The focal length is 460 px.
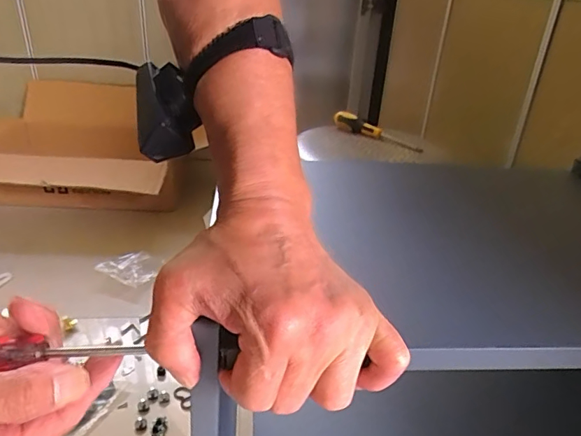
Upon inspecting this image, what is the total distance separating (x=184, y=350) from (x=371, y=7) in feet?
5.747

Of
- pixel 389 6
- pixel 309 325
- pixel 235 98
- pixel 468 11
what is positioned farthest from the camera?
pixel 389 6

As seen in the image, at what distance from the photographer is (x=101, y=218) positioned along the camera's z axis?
4.938ft

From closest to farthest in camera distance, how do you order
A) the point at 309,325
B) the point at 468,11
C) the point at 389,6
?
the point at 309,325 → the point at 468,11 → the point at 389,6

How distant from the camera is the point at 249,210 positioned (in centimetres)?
25.6

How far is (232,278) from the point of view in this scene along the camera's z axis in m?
0.223

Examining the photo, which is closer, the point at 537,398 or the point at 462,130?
the point at 537,398

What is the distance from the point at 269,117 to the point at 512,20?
2.282 ft

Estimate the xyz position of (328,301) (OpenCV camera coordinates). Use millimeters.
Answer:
(19, 42, 232)

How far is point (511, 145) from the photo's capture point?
0.804m

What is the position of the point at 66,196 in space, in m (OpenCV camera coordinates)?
(-0.705, -0.067, 1.489)

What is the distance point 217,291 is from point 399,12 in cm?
143.4

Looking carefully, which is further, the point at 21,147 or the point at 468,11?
the point at 21,147

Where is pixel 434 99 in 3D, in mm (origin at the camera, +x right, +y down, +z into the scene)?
(323, -266, 1039)

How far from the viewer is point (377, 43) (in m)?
1.760

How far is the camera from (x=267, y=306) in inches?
8.38

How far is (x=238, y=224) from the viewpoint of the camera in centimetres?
25.0

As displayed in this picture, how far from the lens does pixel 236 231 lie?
0.804 feet

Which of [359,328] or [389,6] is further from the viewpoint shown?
[389,6]

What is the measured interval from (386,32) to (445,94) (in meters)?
0.849

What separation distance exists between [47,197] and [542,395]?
1433mm

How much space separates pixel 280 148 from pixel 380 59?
63.68 inches

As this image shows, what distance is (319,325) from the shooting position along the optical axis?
21.9 cm
